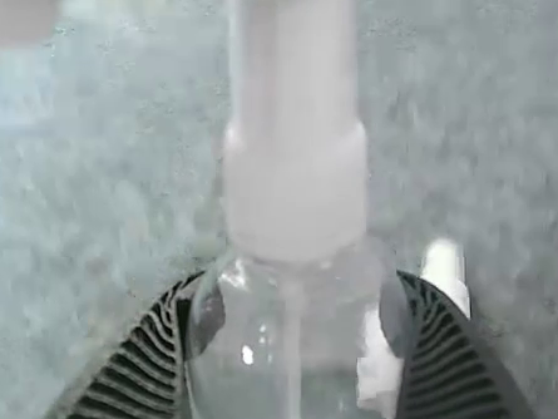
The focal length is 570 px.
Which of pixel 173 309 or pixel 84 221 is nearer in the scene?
pixel 173 309

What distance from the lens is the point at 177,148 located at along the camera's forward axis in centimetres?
29.4

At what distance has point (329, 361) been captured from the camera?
96 millimetres

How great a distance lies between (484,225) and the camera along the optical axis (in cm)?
25.2

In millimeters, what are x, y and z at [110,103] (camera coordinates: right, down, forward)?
(-93, -59, 319)

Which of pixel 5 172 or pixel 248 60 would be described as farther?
pixel 5 172

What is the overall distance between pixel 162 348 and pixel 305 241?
33mm

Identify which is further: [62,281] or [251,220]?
[62,281]

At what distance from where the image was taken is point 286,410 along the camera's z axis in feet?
0.323

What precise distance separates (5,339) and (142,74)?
0.157 meters

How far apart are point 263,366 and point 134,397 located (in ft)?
0.067

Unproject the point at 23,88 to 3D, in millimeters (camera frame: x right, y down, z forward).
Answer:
(-147, -70, 334)

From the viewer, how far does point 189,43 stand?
337 mm

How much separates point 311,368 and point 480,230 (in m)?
0.177

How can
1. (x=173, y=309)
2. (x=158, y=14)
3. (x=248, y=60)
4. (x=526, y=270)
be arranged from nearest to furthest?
(x=248, y=60) < (x=173, y=309) < (x=526, y=270) < (x=158, y=14)

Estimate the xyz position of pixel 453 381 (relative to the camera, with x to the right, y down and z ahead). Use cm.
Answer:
(2.8, 2.8, 9.3)

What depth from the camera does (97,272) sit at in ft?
0.861

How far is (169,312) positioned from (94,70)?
0.263m

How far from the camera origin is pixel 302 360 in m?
0.095

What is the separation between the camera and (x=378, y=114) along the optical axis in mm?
293

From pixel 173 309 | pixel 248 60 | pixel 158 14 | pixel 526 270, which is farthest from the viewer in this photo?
pixel 158 14

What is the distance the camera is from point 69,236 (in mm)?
275

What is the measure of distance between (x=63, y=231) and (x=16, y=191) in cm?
3.9
